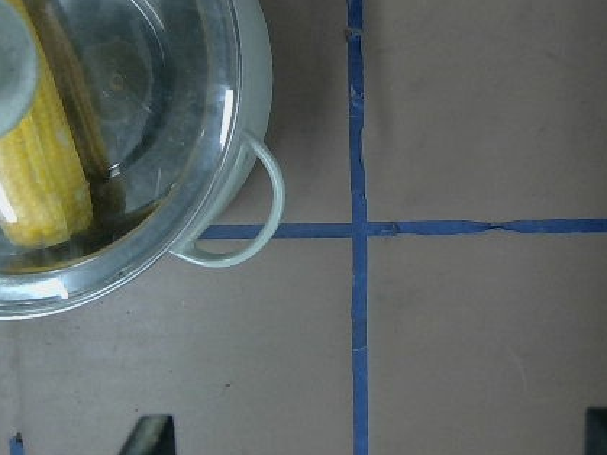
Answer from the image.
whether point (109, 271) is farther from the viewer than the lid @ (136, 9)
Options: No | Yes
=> No
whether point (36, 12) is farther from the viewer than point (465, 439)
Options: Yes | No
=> No
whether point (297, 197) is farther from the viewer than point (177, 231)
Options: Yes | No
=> Yes
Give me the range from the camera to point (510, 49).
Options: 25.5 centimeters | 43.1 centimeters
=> 43.1 centimeters
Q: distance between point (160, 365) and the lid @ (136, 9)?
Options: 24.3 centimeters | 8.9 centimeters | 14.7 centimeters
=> 24.3 centimeters
